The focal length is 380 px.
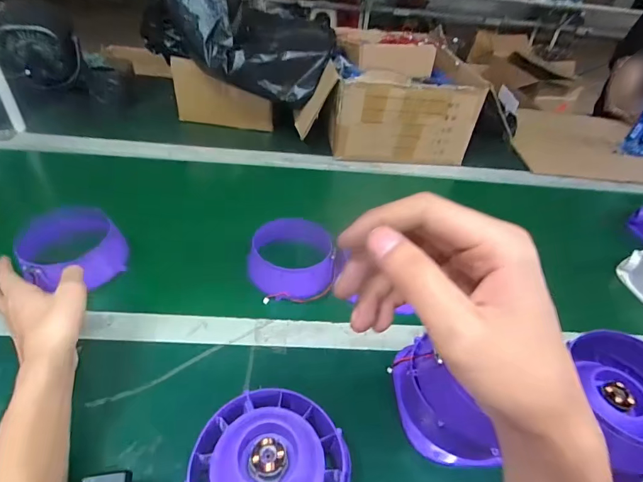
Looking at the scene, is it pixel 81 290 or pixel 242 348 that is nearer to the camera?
pixel 81 290

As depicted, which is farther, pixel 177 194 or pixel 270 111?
pixel 177 194

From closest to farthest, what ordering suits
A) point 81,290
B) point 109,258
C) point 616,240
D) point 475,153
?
point 81,290 → point 109,258 → point 616,240 → point 475,153

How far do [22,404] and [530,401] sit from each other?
0.359 m

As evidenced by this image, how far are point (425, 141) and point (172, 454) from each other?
693 mm

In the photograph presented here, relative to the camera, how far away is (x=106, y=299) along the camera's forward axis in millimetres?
1062

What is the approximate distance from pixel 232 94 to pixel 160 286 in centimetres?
60.8

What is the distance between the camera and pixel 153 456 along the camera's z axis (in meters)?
0.361

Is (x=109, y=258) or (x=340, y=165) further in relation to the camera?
(x=340, y=165)

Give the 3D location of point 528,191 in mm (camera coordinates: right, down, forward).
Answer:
(438, -104, 807)

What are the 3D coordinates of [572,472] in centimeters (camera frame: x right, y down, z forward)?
(10.8, 10.0, 16.4)

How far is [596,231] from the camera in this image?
74.8 centimetres

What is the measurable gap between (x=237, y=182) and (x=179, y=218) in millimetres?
199

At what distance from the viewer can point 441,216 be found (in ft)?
0.570

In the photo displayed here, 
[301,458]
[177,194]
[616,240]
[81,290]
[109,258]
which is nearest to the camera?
[301,458]

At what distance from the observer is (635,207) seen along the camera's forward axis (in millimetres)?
728

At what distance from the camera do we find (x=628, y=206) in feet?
2.416

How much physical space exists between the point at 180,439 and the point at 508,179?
2.555 feet

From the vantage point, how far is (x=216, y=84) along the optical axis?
0.853m

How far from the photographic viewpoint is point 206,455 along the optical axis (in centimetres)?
32.9

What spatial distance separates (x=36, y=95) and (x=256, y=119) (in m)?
0.479

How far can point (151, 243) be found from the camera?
1099mm

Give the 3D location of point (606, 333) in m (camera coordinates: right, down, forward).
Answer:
(0.307, 0.099, 0.412)
